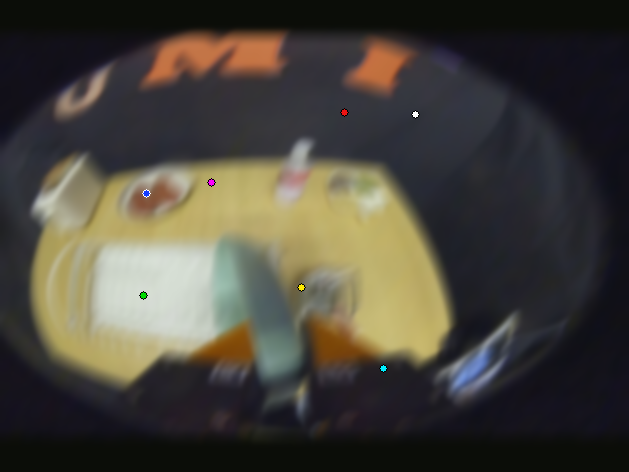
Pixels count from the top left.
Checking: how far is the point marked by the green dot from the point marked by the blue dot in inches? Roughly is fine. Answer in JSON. {"result_in": 11}
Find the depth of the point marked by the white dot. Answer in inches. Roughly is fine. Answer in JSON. {"result_in": 18}
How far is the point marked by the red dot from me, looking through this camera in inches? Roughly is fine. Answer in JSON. {"result_in": 18}
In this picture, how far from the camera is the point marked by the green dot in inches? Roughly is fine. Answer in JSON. {"result_in": 11}
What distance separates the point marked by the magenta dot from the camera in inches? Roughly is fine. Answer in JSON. {"result_in": 18}
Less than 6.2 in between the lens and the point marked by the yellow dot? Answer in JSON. {"result": false}
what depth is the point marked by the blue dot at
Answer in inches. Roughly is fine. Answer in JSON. {"result_in": 15}
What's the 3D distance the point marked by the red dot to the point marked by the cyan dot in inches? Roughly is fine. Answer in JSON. {"result_in": 23}
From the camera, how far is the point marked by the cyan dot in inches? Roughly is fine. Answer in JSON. {"result_in": 3}
